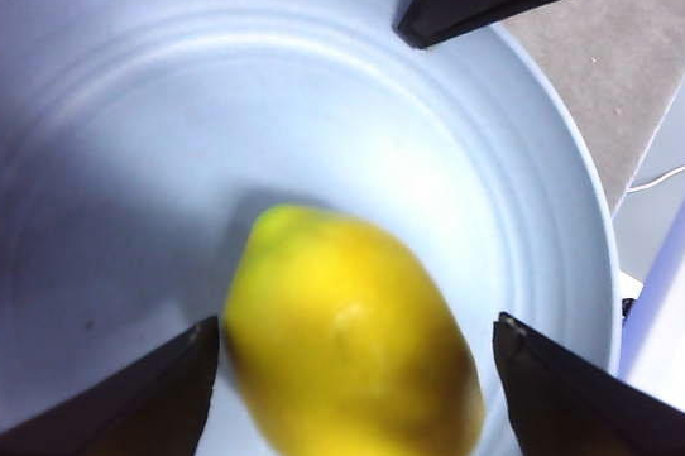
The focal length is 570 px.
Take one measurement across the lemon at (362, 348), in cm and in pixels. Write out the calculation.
Physical size ≈ 5.4 cm
Edges: (249, 410), (446, 304)
Size in the image = √((446 - 249)² + (410 - 304)²) = 224 px
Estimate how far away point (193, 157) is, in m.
0.21
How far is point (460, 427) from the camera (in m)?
0.13
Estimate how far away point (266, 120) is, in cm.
21.1
